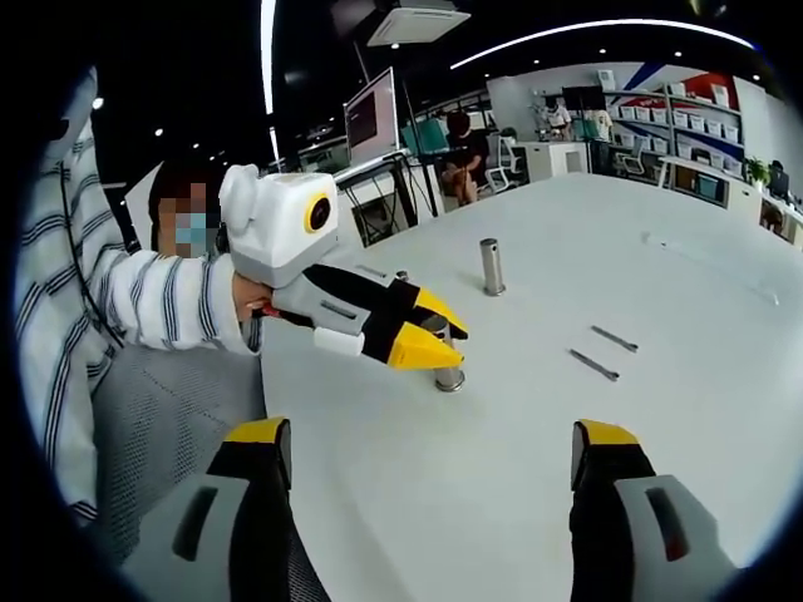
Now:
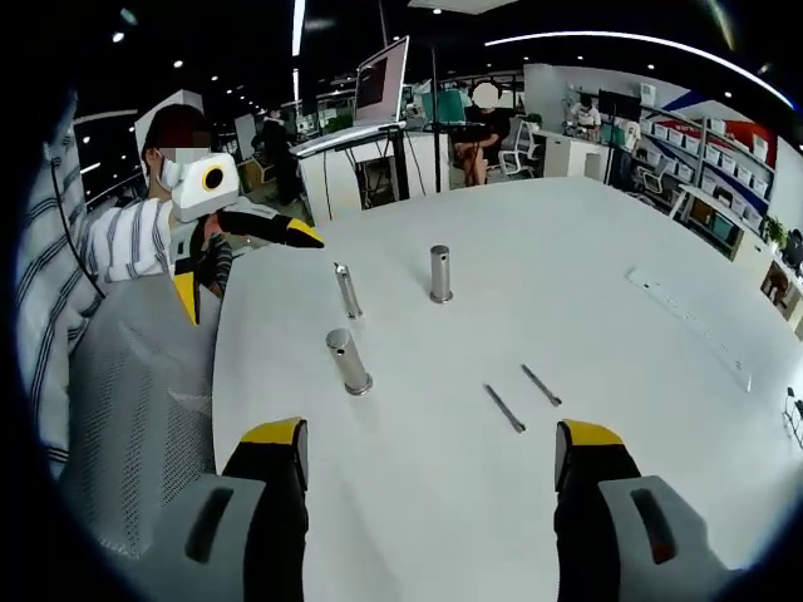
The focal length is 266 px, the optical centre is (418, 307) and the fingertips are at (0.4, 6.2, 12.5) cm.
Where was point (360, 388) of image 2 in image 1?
[453, 383]
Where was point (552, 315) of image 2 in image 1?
[598, 282]
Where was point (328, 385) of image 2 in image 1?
[415, 389]
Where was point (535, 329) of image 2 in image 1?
[588, 296]
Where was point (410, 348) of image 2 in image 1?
[486, 337]
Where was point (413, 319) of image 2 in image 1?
[477, 314]
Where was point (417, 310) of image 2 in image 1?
[477, 306]
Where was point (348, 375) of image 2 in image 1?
[439, 373]
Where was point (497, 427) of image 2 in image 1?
[592, 380]
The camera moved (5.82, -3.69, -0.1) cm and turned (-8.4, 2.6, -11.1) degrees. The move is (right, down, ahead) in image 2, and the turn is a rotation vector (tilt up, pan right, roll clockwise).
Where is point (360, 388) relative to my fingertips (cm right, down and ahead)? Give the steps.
In image 1: (453, 383)
Lens distortion: small
Corrected for the turn = (453, 383) rotated by (8.4, -2.6, 11.1) degrees = (429, 346)
Shift in x = 429 - 360 = 69 px
Pixels from centre = 429 - 418 = 11 px
Depth = (focal length * move right - pixels from centre * move ahead) / shift = (266 * 5.82 - 11 * (-0.1)) / 69 = (1548.12 - (-1.1)) / 69 = 1549.22 / 69 = 22.5 cm
Right of the camera ~ -5.1 cm
Down from the camera ~ 7.2 cm
Offset = (right, down, depth) - fingertips = (-5.1, 7.2, 22.5) - (0.4, 6.2, 12.5) = (-5.5, 1.0, 10.0) cm
Between the fingers? no
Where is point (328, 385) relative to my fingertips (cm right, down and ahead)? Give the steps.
In image 1: (415, 389)
Lens distortion: too large to triangulate
Depth by eye ~ 22.9 cm
Right of the camera ~ -8.4 cm
Down from the camera ~ 7.3 cm
Offset = (right, down, depth) - fingertips = (-8.4, 7.3, 22.9) - (0.4, 6.2, 12.5) = (-8.8, 1.1, 10.4) cm
Between the fingers? no
